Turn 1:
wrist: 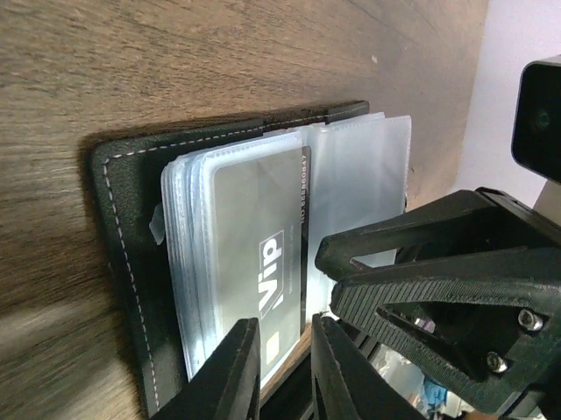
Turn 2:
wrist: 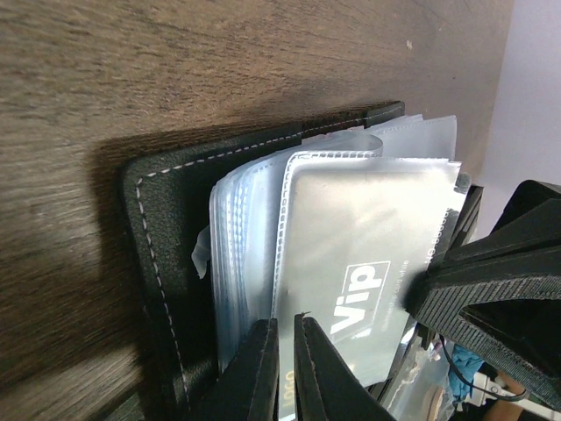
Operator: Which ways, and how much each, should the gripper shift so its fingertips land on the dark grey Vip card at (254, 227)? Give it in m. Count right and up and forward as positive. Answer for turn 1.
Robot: -0.010, 0.022, 0.025
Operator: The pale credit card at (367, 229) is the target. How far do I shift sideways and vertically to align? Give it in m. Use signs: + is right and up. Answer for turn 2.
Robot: 0.023, 0.026
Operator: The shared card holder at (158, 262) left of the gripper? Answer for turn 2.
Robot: yes
